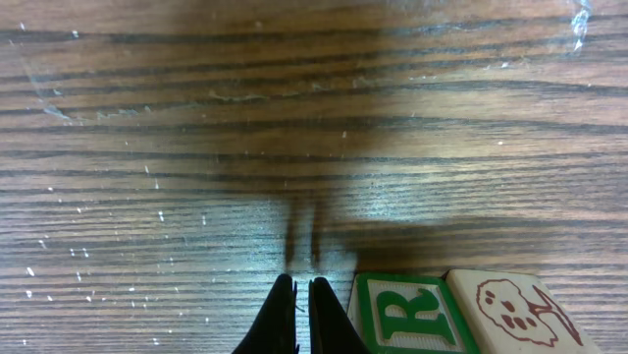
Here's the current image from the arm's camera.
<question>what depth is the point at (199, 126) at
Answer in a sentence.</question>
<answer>From the viewpoint of this photo, the point at (199, 126) is 3.3 inches away.</answer>
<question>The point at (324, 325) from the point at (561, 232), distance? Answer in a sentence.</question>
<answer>Taking depth into account, the point at (324, 325) and the point at (561, 232) are 3.2 inches apart.</answer>
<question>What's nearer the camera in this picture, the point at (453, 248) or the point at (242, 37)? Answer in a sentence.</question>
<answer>In the comparison between the point at (453, 248) and the point at (242, 37), the closer to the camera is the point at (242, 37).</answer>
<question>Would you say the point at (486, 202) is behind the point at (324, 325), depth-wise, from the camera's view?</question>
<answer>yes</answer>
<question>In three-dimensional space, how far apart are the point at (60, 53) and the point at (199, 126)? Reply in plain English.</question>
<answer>Straight-line distance, the point at (60, 53) to the point at (199, 126): 1.4 inches.</answer>
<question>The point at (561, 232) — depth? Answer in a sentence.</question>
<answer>Relative to the camera, the point at (561, 232) sits at a depth of 3.8 inches.</answer>
